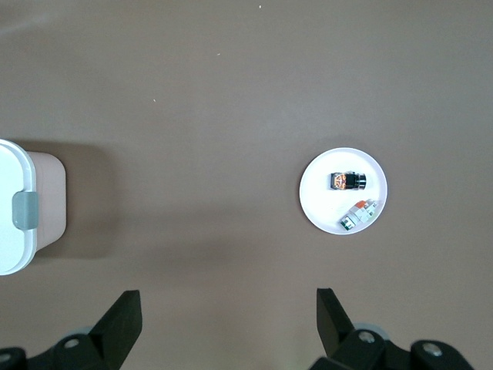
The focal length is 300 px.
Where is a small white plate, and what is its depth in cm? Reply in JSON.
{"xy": [324, 204], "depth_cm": 64.5}
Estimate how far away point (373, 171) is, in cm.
63.7
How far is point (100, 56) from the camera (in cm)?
62.7
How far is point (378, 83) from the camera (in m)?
0.626
